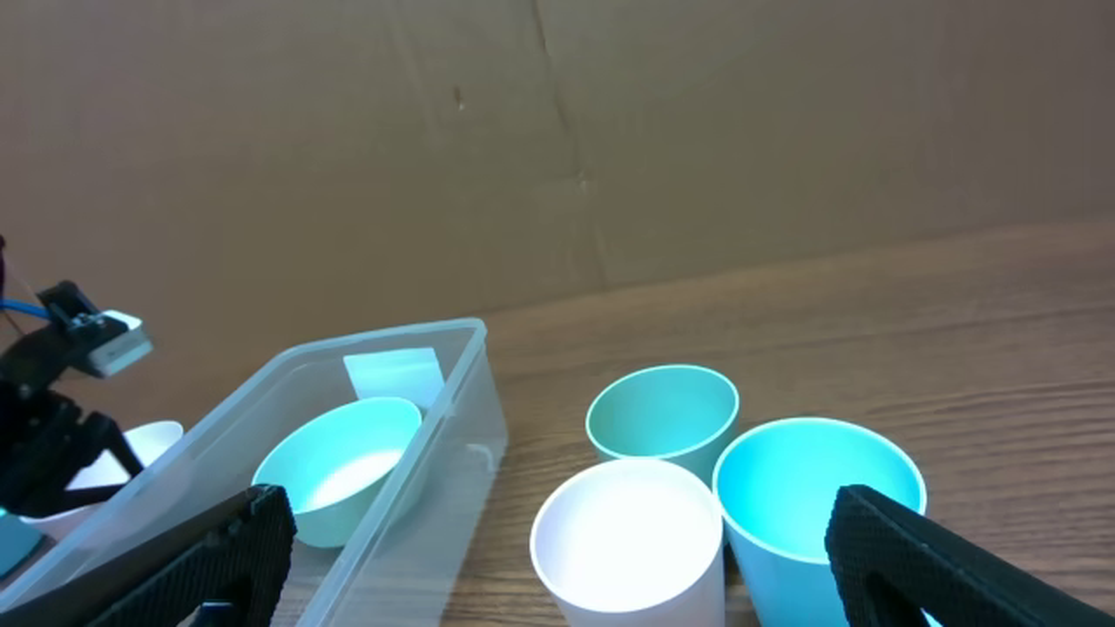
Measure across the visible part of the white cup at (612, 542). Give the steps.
Physical size ≈ 7.4 cm
Edges: (530, 542), (722, 542)
Size in pixels = 722 − 530 = 192 px
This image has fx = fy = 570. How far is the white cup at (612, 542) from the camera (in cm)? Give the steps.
Depth = focal length × physical size / size in pixels = 570 × 7.4 / 192 = 22.0 cm
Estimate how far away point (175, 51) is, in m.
0.606
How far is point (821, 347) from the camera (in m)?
0.441
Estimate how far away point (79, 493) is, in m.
0.354
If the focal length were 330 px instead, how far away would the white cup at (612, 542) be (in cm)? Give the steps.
Depth = focal length × physical size / size in pixels = 330 × 7.4 / 192 = 12.7 cm
